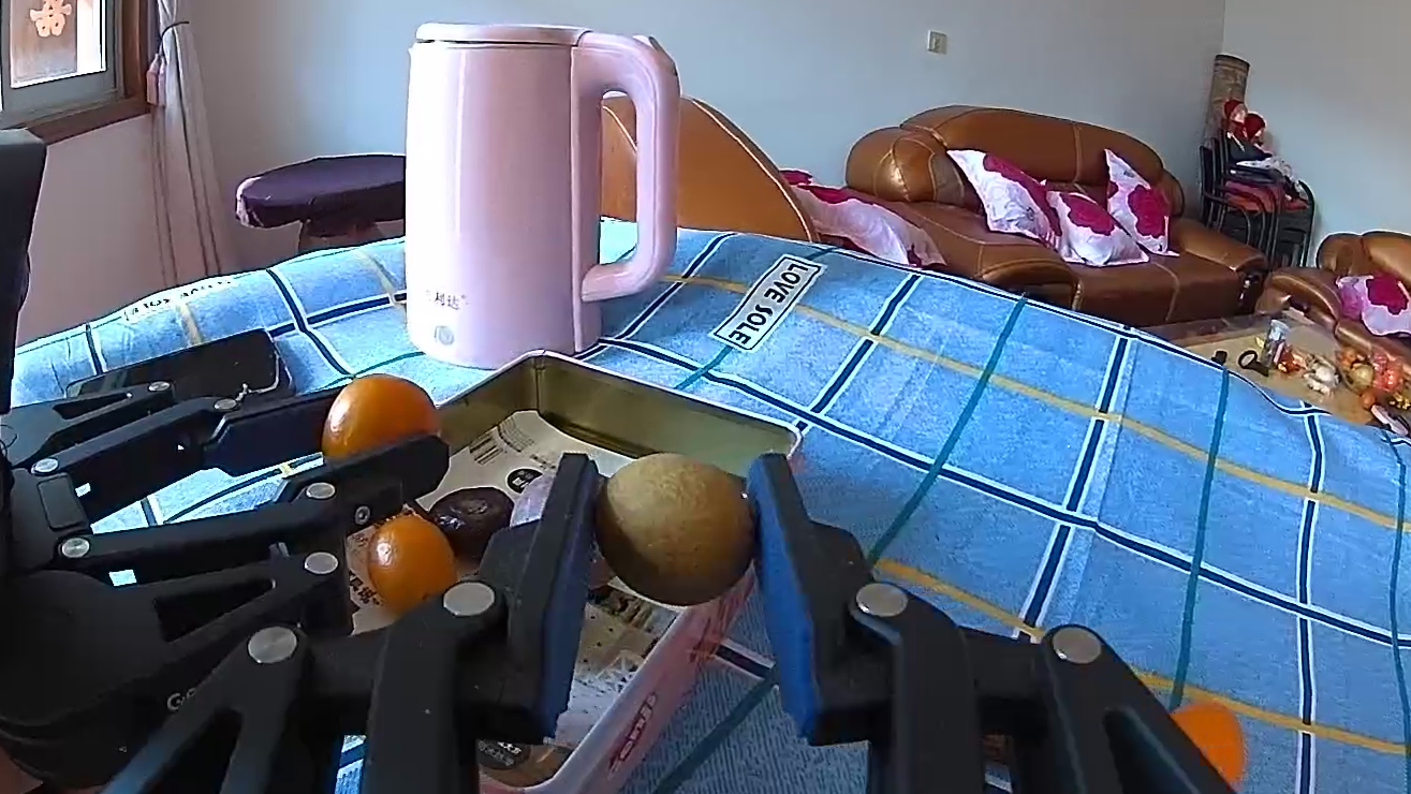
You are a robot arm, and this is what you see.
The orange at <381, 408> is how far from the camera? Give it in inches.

roughly 6.8 inches

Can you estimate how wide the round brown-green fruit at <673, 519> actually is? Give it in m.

roughly 0.027 metres

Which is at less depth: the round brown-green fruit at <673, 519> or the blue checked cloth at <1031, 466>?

the round brown-green fruit

